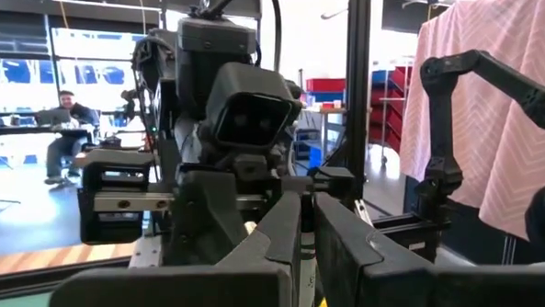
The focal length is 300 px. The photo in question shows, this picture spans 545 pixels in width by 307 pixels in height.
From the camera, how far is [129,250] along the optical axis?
0.628 metres

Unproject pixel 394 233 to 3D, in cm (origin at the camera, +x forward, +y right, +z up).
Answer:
(65.2, 27.2, -17.9)

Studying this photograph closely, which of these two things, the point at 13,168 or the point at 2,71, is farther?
the point at 13,168

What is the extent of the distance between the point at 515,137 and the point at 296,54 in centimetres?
279.1

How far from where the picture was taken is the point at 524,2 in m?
1.338

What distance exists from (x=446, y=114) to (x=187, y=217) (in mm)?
673

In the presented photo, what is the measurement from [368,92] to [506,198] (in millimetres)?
1467

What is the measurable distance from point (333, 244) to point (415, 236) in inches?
27.24

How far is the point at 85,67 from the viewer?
3223mm

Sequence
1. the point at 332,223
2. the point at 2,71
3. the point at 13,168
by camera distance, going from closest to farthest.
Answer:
the point at 332,223
the point at 2,71
the point at 13,168

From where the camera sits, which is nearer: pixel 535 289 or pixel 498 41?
pixel 535 289

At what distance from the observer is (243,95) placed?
0.183m

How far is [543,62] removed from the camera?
123.5cm

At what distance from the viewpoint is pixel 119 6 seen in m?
3.273

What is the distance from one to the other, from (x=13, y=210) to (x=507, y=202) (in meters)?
4.073

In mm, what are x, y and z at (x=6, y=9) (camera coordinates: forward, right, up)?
(2959, -2594, 1405)

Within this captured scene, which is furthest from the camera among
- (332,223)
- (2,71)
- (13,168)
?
(13,168)

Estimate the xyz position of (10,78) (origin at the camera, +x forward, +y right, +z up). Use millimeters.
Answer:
(2992, -2600, 744)

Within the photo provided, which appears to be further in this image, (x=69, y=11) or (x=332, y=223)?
(x=69, y=11)

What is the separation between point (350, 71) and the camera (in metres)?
0.599

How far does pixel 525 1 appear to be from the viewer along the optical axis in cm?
133.4

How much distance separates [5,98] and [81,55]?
2.682ft

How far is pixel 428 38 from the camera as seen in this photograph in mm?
1884
